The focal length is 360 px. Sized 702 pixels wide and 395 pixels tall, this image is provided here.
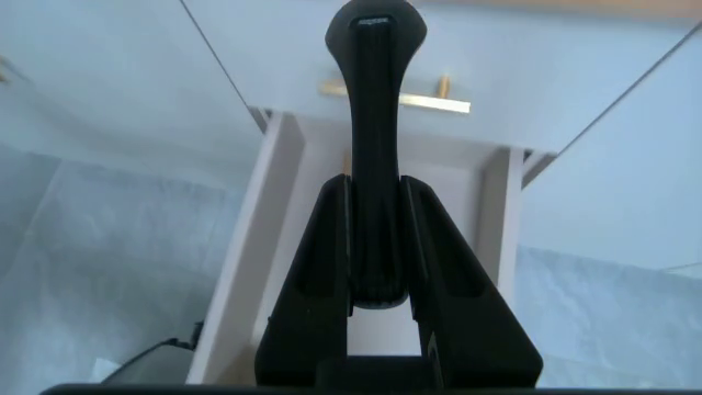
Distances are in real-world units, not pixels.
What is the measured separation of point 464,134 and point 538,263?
0.68 m

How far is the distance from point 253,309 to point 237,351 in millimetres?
63

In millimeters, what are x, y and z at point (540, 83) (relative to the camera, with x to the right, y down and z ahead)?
(159, -96, 294)

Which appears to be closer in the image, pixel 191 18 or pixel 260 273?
pixel 191 18

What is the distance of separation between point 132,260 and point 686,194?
48.08 inches

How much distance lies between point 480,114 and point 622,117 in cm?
11.9

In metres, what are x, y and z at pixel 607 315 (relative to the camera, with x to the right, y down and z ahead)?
(0.642, 0.287, 0.879)

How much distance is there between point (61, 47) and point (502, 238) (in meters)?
0.55

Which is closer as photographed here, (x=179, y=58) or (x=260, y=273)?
(x=179, y=58)

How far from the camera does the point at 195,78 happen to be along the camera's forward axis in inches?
15.23

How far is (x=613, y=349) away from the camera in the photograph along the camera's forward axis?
0.86 m

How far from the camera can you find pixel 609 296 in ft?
2.92

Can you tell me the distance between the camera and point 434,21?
26.1cm

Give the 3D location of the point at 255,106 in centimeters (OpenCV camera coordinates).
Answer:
(-11.1, -11.0, 42.4)

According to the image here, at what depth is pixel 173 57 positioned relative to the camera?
0.36 m

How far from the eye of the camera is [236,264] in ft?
1.49

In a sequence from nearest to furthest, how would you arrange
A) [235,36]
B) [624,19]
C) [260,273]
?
[624,19]
[235,36]
[260,273]

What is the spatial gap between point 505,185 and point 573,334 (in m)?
0.65

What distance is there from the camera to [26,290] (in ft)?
3.38

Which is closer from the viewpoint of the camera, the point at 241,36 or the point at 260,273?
the point at 241,36

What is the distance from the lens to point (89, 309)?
100.0 centimetres

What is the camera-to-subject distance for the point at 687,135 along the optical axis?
31.9 cm

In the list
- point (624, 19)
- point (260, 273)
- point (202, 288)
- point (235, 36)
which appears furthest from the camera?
point (202, 288)
